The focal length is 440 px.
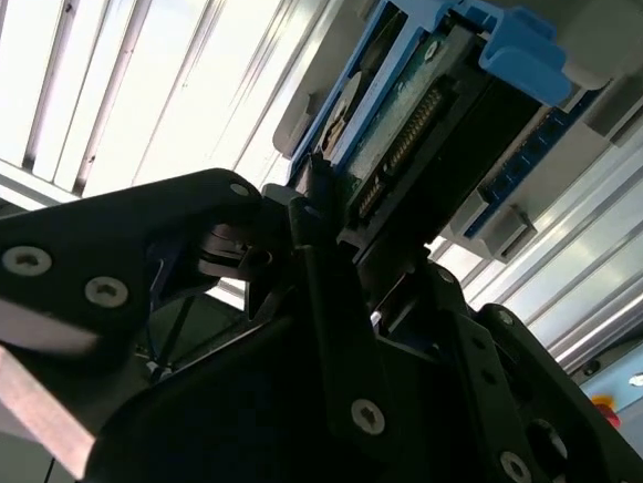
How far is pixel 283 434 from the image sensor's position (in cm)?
6.6

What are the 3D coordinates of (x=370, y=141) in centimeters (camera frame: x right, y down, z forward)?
(1.5, -3.2, 13.8)

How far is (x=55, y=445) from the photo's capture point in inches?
2.43

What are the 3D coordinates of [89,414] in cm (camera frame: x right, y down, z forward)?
(-3.2, 2.4, 6.1)

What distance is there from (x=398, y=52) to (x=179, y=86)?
0.21 metres

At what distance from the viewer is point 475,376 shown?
0.08 meters

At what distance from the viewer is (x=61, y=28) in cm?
28.7

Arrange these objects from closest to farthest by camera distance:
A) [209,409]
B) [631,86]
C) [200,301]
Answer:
[209,409] → [631,86] → [200,301]

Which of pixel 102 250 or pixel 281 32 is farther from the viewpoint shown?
pixel 281 32

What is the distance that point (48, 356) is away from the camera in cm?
6.4

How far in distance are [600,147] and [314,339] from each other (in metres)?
0.32

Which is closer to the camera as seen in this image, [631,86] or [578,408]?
[578,408]

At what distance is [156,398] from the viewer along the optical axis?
0.203 ft

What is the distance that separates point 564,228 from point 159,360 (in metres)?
1.12

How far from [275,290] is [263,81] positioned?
23.4 cm

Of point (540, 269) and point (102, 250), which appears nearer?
point (102, 250)

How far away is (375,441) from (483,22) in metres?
0.10

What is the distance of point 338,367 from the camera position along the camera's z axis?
0.233 feet

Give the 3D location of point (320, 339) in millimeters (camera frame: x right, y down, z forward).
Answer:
(0, 17, 75)

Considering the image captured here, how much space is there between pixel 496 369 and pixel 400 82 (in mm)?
88

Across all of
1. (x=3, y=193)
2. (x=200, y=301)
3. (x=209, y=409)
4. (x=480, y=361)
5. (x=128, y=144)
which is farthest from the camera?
(x=200, y=301)

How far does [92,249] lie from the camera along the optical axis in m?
0.07

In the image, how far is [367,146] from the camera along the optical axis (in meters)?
0.14
